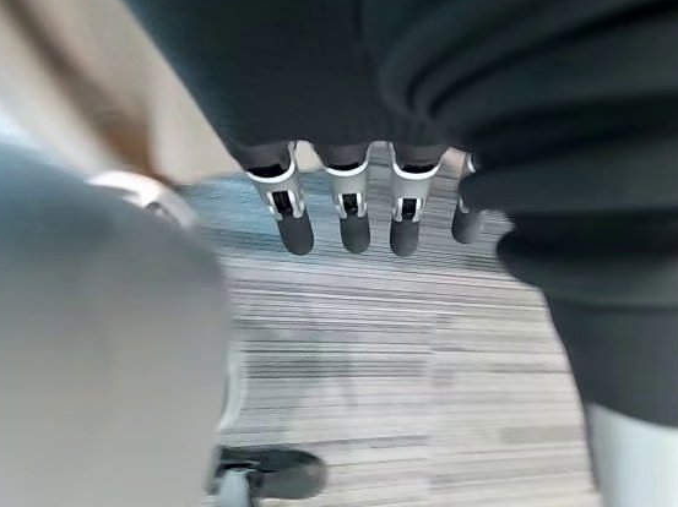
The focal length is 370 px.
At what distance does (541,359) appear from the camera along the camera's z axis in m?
0.642

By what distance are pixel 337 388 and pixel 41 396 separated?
0.532 meters

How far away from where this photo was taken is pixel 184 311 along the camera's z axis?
0.126m

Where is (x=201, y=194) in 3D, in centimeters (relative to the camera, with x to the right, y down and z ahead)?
(-19.9, -8.6, 56.6)

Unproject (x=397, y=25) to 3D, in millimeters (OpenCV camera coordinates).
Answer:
(9, -34, 56)

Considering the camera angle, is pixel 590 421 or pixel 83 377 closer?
pixel 590 421

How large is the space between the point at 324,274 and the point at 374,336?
13.0cm

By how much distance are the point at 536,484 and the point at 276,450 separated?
0.471 metres

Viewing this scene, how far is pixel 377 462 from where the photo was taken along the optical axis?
58.5 cm

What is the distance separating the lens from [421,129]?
8.7 centimetres

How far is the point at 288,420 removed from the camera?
571mm

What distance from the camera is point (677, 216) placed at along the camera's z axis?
0.046 metres

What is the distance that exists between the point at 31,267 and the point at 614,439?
0.136 m

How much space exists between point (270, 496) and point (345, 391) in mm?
186

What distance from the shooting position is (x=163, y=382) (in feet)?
0.370

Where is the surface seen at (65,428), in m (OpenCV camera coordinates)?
(-0.065, 0.042, 0.091)

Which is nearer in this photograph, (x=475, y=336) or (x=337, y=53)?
(x=337, y=53)

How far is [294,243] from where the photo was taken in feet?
0.606

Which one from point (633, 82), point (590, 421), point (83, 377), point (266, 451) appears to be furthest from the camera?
point (266, 451)

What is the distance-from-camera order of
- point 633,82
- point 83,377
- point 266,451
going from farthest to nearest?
point 266,451 → point 83,377 → point 633,82

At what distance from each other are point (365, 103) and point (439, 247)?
0.575 m

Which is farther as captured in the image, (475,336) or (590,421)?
(475,336)

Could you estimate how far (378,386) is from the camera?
593 mm
